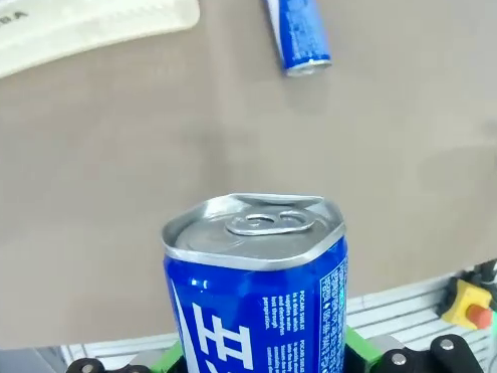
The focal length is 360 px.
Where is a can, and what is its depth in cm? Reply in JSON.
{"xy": [259, 323], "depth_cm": 8.5}
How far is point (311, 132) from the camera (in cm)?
39.9
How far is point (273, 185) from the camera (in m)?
0.403
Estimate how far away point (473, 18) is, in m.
0.393
